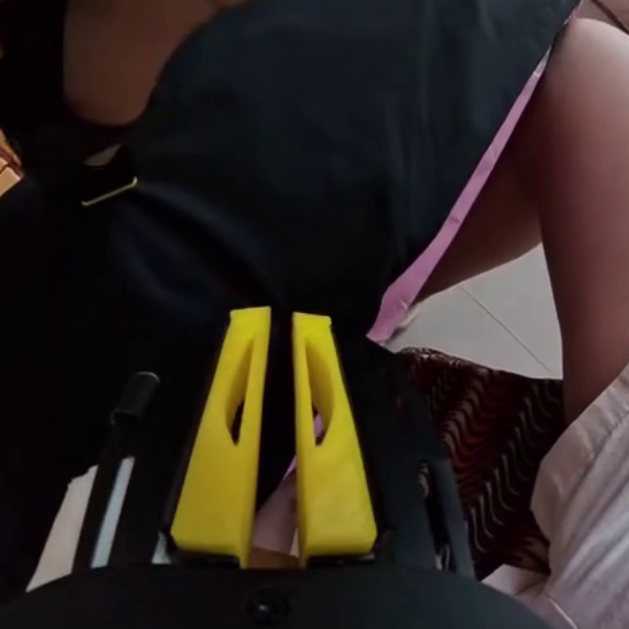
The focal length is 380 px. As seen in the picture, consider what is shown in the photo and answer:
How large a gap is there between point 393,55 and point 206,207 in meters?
0.176

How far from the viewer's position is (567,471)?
0.240m

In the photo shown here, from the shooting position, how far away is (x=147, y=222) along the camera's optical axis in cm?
19.8

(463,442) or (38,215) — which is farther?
(463,442)

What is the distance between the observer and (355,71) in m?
0.226

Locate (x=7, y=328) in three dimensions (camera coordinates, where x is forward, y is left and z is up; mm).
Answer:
(183, 185, -9)

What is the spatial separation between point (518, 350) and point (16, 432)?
3.626ft

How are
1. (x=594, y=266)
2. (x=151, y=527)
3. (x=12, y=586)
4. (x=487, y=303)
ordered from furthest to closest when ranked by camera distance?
(x=487, y=303)
(x=594, y=266)
(x=12, y=586)
(x=151, y=527)

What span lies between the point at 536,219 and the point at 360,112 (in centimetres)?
33.8

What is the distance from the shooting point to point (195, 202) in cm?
20.3

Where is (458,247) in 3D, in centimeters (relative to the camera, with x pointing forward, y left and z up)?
(57.3, -23.0, 10.4)

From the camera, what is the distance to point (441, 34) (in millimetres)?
243

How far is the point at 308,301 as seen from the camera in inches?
8.84

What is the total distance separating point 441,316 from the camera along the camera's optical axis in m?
0.952

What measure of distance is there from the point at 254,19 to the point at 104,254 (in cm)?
19.2

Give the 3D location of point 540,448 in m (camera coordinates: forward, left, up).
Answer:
(0.334, -0.231, -0.135)

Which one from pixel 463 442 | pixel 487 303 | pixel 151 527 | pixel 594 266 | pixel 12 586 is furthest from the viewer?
pixel 487 303

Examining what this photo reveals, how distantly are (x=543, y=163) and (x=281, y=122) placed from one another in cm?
29.2

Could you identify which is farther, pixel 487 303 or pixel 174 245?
pixel 487 303

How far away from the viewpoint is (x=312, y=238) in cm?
22.0

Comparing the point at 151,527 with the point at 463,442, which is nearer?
the point at 151,527

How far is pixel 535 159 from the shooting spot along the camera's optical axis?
1.160 feet

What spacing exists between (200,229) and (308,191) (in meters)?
0.067
